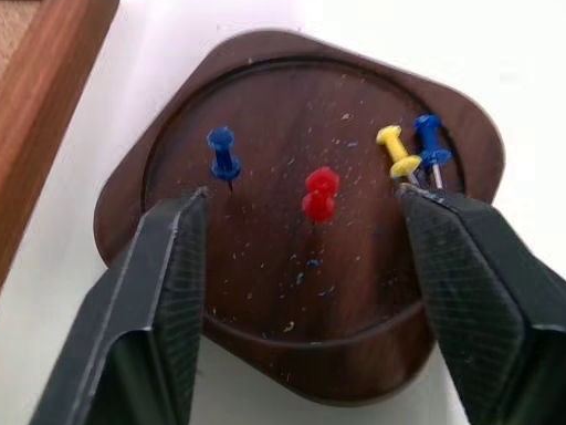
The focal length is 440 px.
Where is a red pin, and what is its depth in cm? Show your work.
Position in the image: (320, 194)
Opposite edges: (316, 221), (324, 167)
Size in pixels = sqrt((324 - 316)^2 + (221 - 167)^2) = 55 px
Actual size ≈ 1.4 cm
Depth = focal length * actual size / size in pixels = 440 * 1.4 / 55 = 11.2 cm
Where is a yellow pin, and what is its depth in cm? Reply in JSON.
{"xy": [397, 149], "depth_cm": 11.9}
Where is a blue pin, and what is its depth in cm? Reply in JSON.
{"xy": [220, 153], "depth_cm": 10.2}
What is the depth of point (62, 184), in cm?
13.2
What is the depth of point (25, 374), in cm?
10.4
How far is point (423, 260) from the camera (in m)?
0.093
